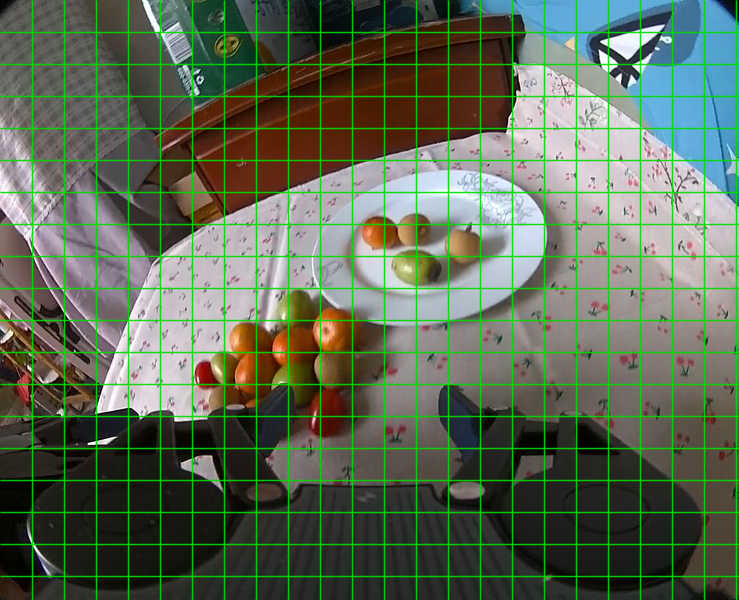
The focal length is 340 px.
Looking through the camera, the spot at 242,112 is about 36 cm away.
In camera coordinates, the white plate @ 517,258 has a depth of 24 cm.
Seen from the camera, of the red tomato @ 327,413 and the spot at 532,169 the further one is the spot at 532,169.
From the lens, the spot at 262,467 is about 6 cm away.
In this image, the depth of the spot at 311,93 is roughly 35 cm.
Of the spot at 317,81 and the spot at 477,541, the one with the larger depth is the spot at 317,81.
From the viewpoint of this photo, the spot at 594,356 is 18 cm away.
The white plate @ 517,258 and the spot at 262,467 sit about 23 cm from each other.
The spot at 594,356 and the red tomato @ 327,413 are 17 cm apart.
